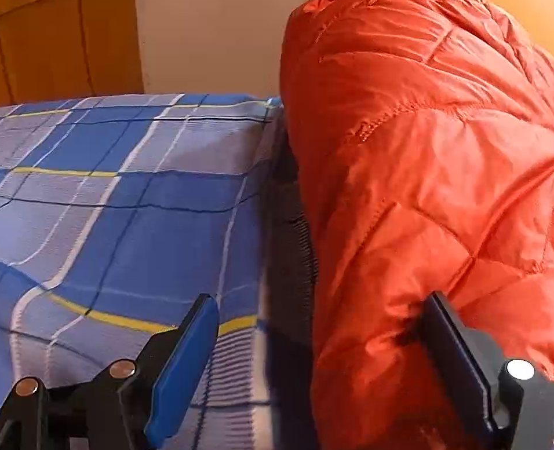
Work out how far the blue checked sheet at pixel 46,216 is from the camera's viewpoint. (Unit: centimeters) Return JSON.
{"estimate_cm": 29.7}
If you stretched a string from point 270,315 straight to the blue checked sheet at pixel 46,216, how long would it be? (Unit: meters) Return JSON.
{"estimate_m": 0.246}
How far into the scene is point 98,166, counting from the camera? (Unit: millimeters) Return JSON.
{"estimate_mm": 354}
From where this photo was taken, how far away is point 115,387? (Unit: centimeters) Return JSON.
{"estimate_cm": 7.0}
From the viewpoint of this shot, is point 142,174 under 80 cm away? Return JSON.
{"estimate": true}
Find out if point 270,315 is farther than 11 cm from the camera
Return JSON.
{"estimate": true}
